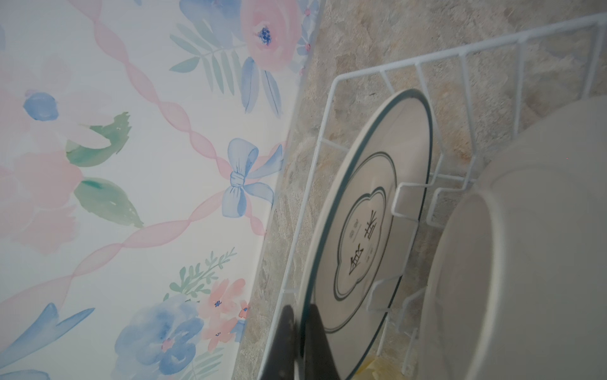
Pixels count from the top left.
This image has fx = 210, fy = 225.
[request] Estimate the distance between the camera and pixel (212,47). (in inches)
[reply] Along the camera's viewing axis, pixel (212,47) is 13.5 in out.
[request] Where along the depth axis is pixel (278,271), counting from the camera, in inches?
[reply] The distance between the lens and pixel (278,271) is 15.6 in.
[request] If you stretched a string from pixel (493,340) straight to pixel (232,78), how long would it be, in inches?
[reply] Between pixel (493,340) and pixel (232,78), the distance is 16.6 in.
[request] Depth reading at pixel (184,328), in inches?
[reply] The range from the camera to pixel (184,328) is 15.7 in.
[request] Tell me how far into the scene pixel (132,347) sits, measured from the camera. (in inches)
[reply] Pixel (132,347) appears at a camera distance of 13.9 in.
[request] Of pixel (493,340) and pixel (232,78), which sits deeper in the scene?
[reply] Between pixel (493,340) and pixel (232,78), the greater distance from the camera belongs to pixel (232,78).
